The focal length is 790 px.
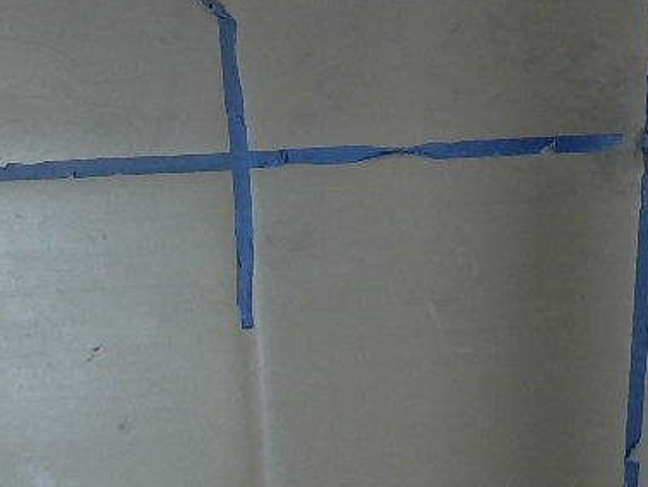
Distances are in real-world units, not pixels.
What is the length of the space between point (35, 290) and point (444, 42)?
0.905ft

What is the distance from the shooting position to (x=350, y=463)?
0.498m

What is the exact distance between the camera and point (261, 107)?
17.52 inches

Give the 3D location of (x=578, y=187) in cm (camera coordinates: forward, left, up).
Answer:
(45.9, -14.8, 3.2)

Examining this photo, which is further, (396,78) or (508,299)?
(508,299)

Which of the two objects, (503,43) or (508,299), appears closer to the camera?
(503,43)

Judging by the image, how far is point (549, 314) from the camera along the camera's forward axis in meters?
0.477

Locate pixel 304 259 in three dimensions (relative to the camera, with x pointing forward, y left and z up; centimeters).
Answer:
(46.6, 1.2, -1.0)

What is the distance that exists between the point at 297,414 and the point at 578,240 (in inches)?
7.86

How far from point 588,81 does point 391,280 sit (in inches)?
6.27

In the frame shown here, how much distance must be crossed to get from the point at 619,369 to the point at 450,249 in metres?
0.133

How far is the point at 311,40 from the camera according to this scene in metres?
0.437

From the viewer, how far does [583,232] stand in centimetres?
46.5

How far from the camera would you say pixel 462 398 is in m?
0.489

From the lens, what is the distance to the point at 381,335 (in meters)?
0.478

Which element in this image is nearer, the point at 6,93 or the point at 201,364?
the point at 6,93

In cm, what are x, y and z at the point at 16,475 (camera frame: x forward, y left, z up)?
(49.6, 19.2, -14.5)

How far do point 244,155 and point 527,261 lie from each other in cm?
17.8

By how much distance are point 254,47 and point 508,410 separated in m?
0.267

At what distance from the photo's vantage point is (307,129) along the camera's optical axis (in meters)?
0.448

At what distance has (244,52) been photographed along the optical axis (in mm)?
438
